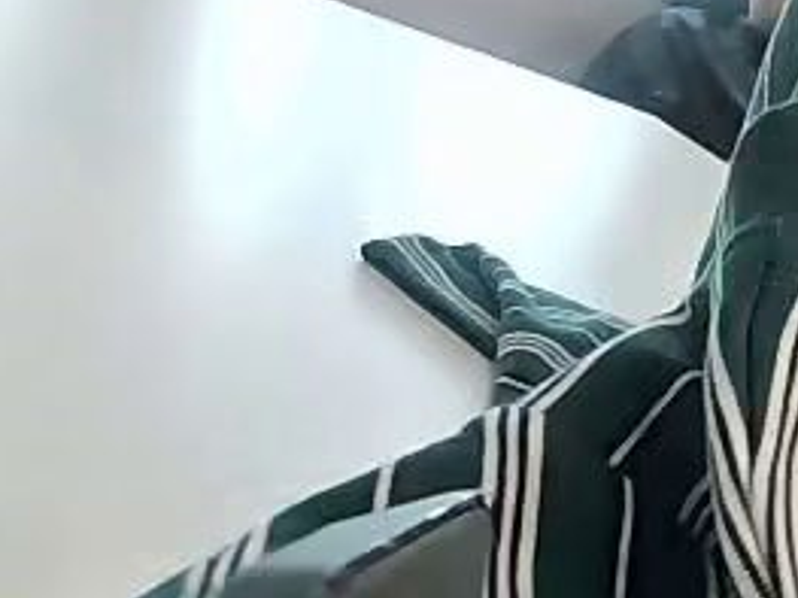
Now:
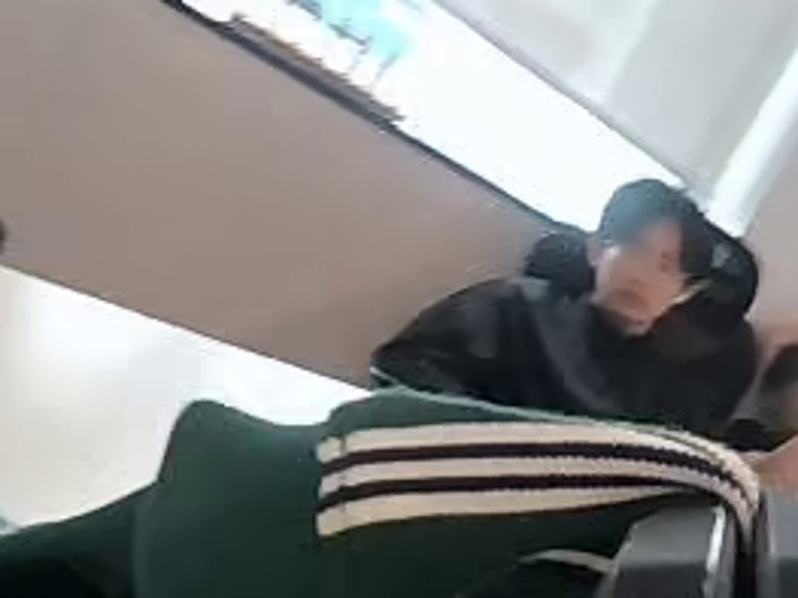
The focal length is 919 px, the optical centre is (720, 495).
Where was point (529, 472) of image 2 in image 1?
moved
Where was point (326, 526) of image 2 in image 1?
moved
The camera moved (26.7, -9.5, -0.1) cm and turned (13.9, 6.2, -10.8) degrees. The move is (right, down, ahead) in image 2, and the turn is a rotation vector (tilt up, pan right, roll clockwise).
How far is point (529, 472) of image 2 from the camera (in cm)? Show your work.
Match in image 1: it moved, so can't triangulate
Depth ≈ 9.6 cm
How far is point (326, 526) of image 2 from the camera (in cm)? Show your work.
Match in image 1: it moved, so can't triangulate
Depth ≈ 9.2 cm
